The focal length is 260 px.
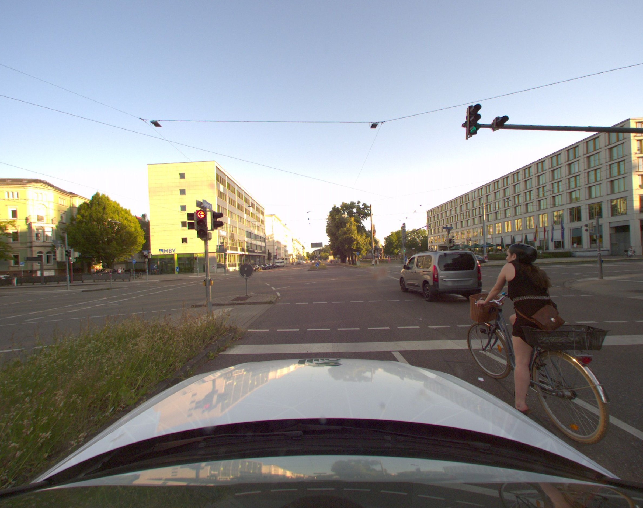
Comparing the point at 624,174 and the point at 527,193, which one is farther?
the point at 527,193

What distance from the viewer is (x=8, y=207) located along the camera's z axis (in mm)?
42538

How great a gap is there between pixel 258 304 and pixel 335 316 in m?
3.69

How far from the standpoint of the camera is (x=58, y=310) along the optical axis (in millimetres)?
11711

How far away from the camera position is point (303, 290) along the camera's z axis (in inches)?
547

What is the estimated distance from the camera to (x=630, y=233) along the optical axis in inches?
1797

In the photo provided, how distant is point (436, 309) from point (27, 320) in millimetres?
14288

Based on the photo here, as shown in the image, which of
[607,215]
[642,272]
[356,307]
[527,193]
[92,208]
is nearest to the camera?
[356,307]

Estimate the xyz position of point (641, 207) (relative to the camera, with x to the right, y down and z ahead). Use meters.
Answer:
(53.92, -7.62, 45.35)

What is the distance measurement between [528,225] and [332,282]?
72.1 m

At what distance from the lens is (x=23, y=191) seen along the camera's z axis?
43152mm

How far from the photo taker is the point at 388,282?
17.0 meters

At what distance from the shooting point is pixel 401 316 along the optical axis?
720 cm

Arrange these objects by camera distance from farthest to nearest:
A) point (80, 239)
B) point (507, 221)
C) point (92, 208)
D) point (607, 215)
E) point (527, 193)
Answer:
point (507, 221), point (527, 193), point (607, 215), point (92, 208), point (80, 239)

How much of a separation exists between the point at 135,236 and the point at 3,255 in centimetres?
1773

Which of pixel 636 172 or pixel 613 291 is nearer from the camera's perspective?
pixel 613 291

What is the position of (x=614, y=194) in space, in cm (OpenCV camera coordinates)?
(5227, -1039, 4801)

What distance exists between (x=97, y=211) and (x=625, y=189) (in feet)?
301

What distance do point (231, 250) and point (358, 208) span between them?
33.5 metres

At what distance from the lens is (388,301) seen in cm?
962

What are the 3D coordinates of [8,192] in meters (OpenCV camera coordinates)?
(-52.07, -10.08, 42.67)

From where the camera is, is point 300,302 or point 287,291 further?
point 287,291

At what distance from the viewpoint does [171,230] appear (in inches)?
2088
